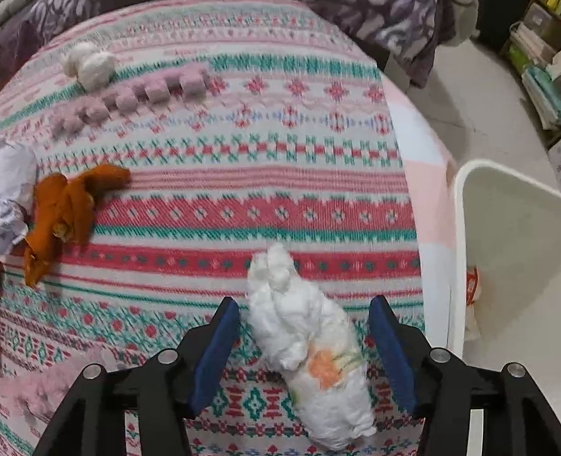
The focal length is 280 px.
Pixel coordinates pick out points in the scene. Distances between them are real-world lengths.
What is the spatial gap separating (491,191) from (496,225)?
6.9 centimetres

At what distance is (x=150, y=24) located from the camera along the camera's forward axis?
0.723 ft

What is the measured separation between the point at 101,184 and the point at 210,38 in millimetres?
164

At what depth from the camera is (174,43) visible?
19.9 centimetres

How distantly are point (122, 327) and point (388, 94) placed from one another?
0.774 feet

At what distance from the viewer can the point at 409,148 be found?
161mm

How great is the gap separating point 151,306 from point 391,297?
123 millimetres

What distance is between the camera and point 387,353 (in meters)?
0.088

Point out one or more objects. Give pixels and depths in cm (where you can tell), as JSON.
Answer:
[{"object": "rumpled orange-brown rag", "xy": [65, 212]}, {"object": "patterned tabletop cloth", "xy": [230, 189], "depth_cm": 15.0}, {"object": "wadded white tissue", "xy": [310, 350], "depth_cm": 9.6}]

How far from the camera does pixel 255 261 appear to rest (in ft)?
0.381

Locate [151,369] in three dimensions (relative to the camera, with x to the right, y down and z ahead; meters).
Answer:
(-0.041, 0.043, 0.070)

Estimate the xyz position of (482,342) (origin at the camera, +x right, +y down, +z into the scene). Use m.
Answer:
(0.298, 0.172, 0.302)

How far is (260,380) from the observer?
11.4 cm

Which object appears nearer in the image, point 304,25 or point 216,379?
point 216,379

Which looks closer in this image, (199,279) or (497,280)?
(199,279)

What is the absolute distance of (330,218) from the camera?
0.143m

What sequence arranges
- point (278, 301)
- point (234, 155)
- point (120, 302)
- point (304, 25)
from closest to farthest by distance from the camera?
point (278, 301) < point (120, 302) < point (234, 155) < point (304, 25)

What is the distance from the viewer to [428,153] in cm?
16.2
